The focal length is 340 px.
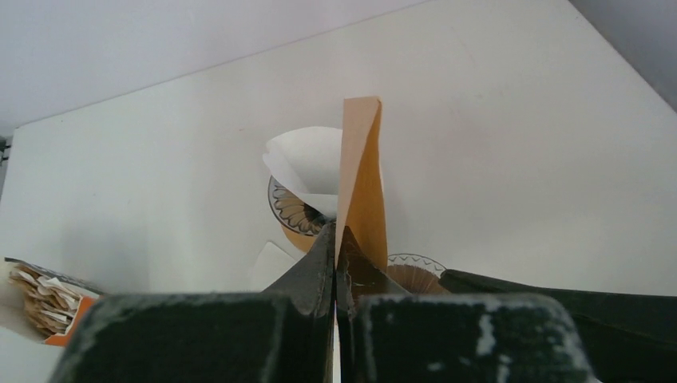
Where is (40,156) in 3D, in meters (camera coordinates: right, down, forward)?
(-0.568, -0.068, 0.643)

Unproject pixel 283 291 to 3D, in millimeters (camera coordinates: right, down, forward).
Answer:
(-13, 23, 78)

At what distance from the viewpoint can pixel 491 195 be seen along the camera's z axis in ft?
1.627

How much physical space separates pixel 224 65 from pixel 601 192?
2.246 feet

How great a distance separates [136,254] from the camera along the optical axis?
52.9cm

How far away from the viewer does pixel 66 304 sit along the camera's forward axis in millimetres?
378

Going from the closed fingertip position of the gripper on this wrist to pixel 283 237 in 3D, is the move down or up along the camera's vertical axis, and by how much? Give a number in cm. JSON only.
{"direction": "down", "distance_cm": 4.9}

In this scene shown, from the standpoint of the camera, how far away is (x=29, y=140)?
66.6 cm

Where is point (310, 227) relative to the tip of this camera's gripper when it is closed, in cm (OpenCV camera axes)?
(-2.9, 1.9, 20.5)

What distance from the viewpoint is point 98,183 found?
1.961ft

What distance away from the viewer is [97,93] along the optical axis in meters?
0.671

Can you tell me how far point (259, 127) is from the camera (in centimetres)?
60.6

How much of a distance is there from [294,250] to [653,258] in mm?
470

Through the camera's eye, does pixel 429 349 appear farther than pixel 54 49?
No

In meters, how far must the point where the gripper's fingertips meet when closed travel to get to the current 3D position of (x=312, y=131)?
0.223

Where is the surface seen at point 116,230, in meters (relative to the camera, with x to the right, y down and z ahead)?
(-0.362, 0.062, 0.551)

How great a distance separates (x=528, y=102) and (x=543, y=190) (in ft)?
0.527

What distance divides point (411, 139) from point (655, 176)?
0.342 metres

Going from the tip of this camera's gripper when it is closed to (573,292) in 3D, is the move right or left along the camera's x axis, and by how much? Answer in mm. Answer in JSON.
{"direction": "right", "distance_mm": 86}

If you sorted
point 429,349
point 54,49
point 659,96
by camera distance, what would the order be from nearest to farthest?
point 429,349 < point 659,96 < point 54,49

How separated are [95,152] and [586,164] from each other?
826 mm

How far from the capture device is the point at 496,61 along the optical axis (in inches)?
23.74

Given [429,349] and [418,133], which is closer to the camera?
[429,349]

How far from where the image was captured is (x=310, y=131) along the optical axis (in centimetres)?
35.6

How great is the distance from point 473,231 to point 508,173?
109 mm

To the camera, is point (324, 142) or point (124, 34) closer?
point (324, 142)

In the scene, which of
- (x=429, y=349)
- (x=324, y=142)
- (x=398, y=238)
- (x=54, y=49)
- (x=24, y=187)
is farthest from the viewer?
(x=24, y=187)
